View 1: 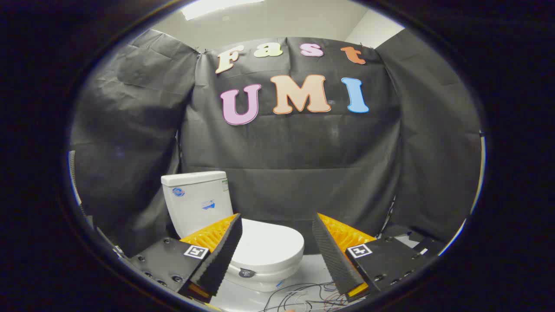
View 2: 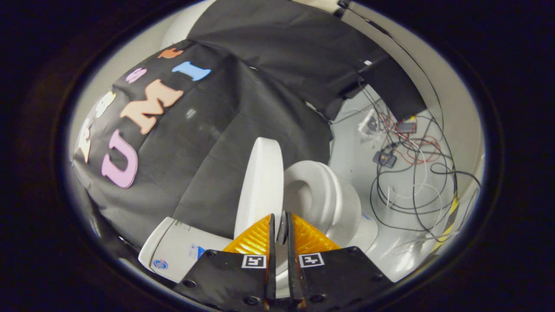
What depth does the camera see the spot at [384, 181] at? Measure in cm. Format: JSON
{"answer_cm": 38.8}
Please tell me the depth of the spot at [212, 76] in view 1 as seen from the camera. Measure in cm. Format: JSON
{"answer_cm": 83.8}
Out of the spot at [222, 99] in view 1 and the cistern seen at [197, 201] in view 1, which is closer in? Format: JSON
{"answer": "cistern seen at [197, 201] in view 1"}
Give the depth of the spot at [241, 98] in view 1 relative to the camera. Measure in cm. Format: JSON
{"answer_cm": 81.6}
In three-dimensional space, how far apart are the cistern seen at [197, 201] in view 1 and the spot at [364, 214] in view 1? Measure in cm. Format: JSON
{"answer_cm": 93.7}
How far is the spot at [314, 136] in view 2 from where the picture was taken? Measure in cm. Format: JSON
{"answer_cm": 90.3}
